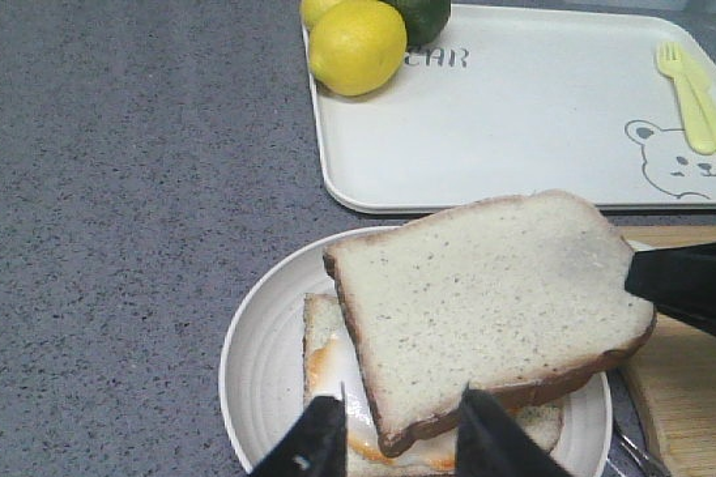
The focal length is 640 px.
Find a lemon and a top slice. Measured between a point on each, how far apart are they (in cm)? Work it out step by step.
Lemon: at (359, 38), depth ≈ 46.4 cm
Top slice: at (498, 294), depth ≈ 30.0 cm
Difference across the image ≈ 19.7 cm
Depth difference = 46.4 − 30.0 = 16.4 cm
Straight-line distance = √(difference across the image² + depth difference²) = √(19.7² + 16.4²) = 25.6 cm
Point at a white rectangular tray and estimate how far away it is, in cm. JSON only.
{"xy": [527, 101], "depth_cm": 53.7}
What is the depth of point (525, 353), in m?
0.28
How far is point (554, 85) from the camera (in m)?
0.56
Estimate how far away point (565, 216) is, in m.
0.33
